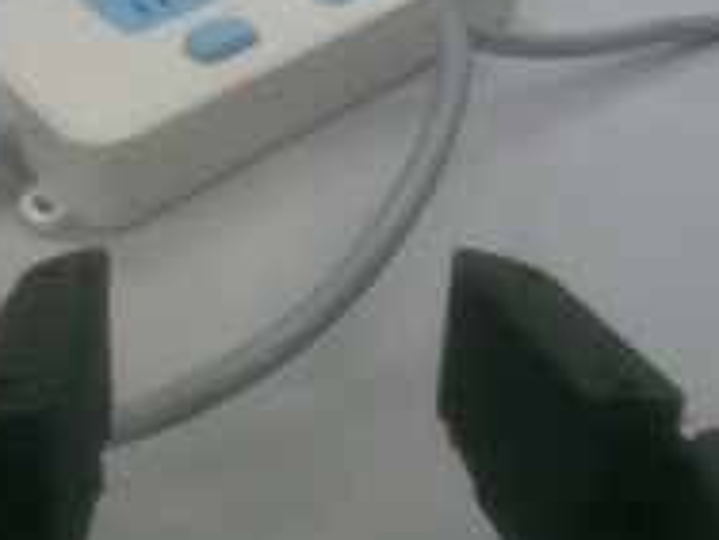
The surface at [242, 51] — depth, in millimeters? 204
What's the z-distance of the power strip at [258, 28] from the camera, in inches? 8.3
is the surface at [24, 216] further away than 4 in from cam yes
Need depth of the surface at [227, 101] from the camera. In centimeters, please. 19.6
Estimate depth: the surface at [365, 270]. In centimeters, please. 16.2
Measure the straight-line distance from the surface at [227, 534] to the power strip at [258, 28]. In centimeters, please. 12.5
